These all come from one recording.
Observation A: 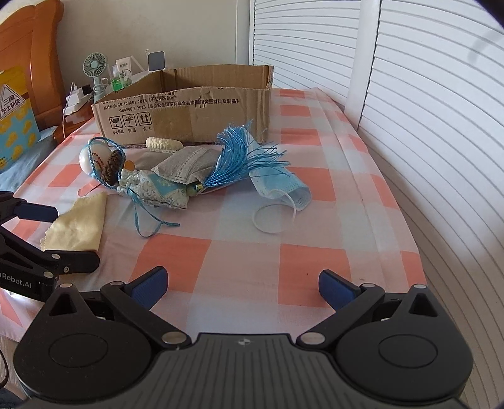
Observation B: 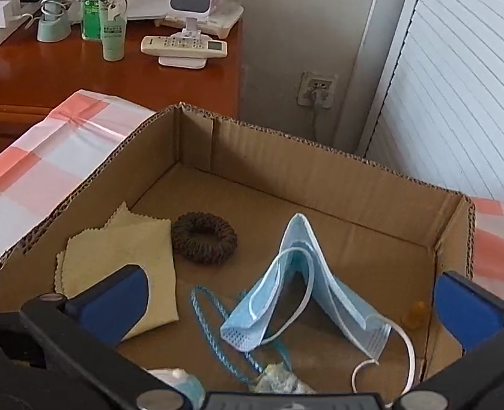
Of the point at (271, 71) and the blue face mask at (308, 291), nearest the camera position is the blue face mask at (308, 291).
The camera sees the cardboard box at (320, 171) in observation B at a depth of thirty-four centimetres.
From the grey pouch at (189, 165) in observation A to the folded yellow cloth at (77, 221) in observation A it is thirteen centimetres.
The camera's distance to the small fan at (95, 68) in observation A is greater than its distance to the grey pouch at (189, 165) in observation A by thirty-nine centimetres.
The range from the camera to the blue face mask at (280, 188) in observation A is twenty centimetres.
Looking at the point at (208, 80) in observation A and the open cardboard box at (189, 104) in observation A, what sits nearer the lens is the open cardboard box at (189, 104) in observation A.
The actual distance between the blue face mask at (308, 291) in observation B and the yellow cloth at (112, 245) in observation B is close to fourteen centimetres.
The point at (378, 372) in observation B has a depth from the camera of twenty-six centimetres.
